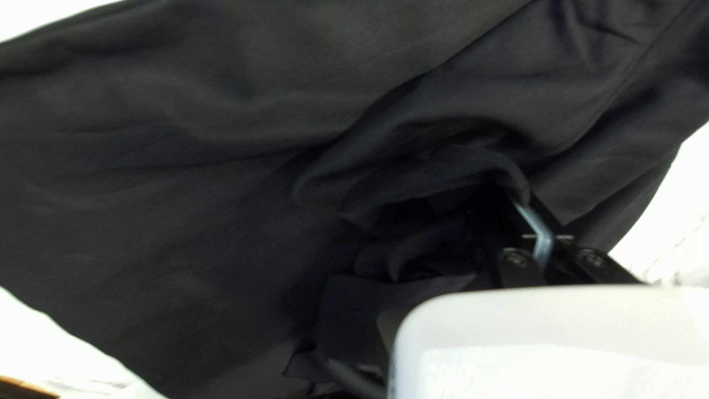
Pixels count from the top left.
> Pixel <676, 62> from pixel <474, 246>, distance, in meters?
Approximately 0.131 meters.
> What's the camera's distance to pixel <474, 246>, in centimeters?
About 14.1 centimeters from the camera.
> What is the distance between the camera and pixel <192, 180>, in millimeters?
I'd estimate 178 millimeters.
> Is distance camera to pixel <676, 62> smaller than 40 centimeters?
Yep.
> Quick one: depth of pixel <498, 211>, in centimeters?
The camera is 13.6 centimeters from pixel <498, 211>.
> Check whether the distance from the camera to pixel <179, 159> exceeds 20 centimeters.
Nope.
